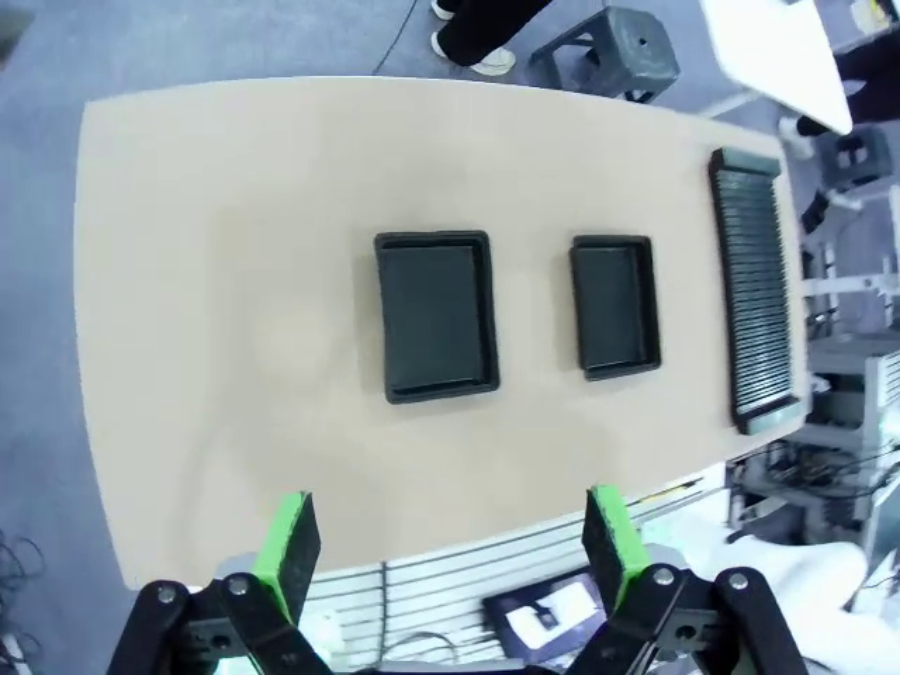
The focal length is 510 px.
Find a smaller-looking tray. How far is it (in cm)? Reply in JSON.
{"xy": [613, 284], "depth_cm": 68.2}
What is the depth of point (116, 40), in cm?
112.7
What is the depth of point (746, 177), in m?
0.755
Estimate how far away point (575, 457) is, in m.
0.672
